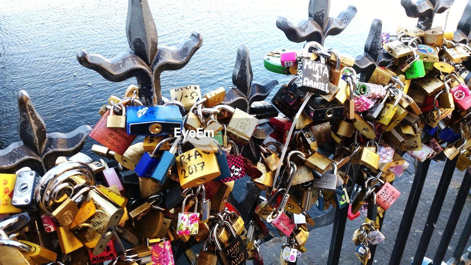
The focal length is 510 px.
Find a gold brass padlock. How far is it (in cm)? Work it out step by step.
Pixel: (196, 168)
Endpoints: (178, 172), (217, 162)
Size in the image = sqrt((217 - 178)**2 + (172 - 162)**2) = 40 px
Physical size ~ 5.1 cm
Depth = focal length * physical size / size in the image = 510 * 5.1 / 40 = 65.0 cm
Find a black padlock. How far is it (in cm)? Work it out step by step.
Pixel: (323, 109)
Endpoints: (304, 108), (343, 111)
Size in the image = sqrt((343 - 304)**2 + (111 - 108)**2) = 39 px
Physical size ~ 5.8 cm
Depth = focal length * physical size / size in the image = 510 * 5.8 / 39 = 75.8 cm
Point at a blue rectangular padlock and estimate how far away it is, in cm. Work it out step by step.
Pixel: (153, 120)
Endpoints: (126, 121), (183, 119)
Size in the image = sqrt((183 - 126)**2 + (121 - 119)**2) = 57 px
Physical size ~ 7.0 cm
Depth = focal length * physical size / size in the image = 510 * 7.0 / 57 = 62.6 cm
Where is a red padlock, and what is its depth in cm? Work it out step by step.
Pixel: (112, 135)
Endpoints: (94, 125), (128, 147)
Size in the image = sqrt((128 - 94)**2 + (147 - 125)**2) = 40 px
Physical size ~ 5.0 cm
Depth = focal length * physical size / size in the image = 510 * 5.0 / 40 = 63.8 cm
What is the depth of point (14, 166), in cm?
60.8
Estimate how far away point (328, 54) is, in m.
0.74
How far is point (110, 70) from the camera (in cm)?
62.5
